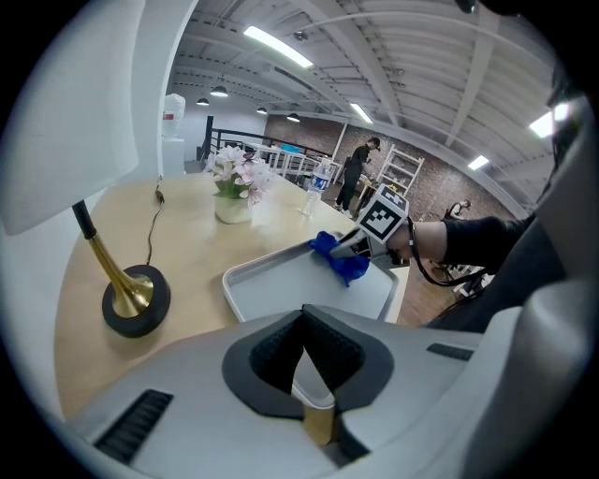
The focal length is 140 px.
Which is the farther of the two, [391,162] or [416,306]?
[391,162]

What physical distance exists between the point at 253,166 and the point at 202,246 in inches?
8.92

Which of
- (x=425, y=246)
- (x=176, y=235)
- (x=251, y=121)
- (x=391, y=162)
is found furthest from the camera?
(x=251, y=121)

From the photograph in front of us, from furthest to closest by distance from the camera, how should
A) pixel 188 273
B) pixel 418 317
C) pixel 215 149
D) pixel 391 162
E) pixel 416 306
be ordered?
pixel 391 162 > pixel 215 149 > pixel 416 306 > pixel 418 317 > pixel 188 273

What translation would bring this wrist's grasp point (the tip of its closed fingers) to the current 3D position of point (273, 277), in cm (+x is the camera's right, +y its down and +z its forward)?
(-6.3, 3.0, 16.7)

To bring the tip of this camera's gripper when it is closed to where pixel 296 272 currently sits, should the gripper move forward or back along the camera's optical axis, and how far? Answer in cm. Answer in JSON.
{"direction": "forward", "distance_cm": 19.4}

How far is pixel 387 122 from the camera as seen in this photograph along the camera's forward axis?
323.2cm

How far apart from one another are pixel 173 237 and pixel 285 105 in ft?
23.55

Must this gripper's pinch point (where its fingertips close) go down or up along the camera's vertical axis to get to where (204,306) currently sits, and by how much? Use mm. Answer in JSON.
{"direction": "down", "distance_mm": 64}

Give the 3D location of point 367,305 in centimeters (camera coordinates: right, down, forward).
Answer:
(14.9, 15.6, 28.2)

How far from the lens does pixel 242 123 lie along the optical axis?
464.9 centimetres

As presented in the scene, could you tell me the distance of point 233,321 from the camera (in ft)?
0.64

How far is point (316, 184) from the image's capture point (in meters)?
0.50

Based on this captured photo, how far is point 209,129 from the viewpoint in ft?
9.01

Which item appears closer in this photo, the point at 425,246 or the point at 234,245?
the point at 425,246

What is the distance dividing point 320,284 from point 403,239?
0.19 metres

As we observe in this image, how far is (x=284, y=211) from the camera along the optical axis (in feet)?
1.77

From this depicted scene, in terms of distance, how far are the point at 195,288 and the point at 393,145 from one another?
5.35m

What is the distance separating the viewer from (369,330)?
6.5 cm

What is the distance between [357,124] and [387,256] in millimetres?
5735

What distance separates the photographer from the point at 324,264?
0.35 meters

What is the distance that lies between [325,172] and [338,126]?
572.0 centimetres

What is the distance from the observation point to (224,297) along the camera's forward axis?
0.722 feet

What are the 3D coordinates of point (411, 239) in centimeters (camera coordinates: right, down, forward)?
(18.8, 0.4, 20.5)

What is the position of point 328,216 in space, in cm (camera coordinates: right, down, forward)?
(12.7, -9.0, 62.9)

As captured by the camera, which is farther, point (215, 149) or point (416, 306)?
point (215, 149)

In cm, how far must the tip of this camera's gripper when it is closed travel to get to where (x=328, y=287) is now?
20.2
